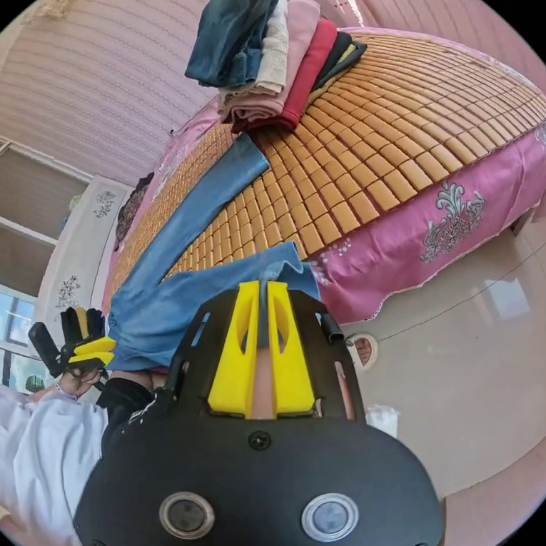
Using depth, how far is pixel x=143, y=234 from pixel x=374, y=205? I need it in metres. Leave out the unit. 0.950
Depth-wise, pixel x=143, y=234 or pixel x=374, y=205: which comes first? pixel x=374, y=205
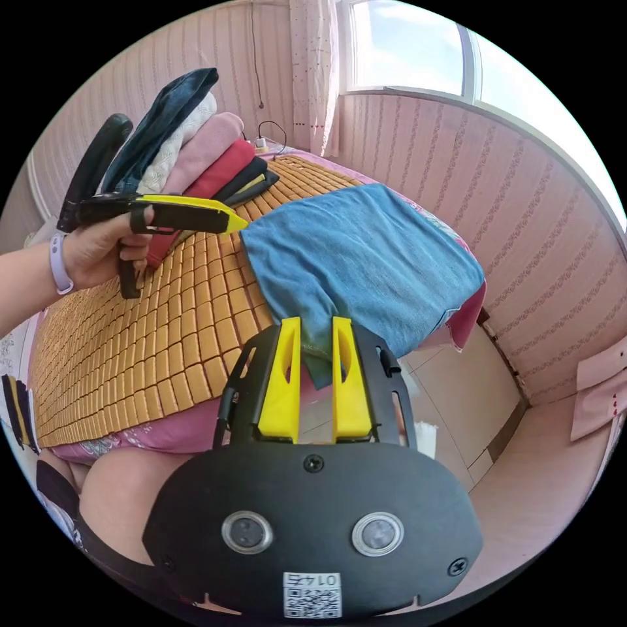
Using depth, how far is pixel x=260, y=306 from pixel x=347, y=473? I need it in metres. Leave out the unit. 0.192
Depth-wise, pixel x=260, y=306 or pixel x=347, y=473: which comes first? pixel x=347, y=473
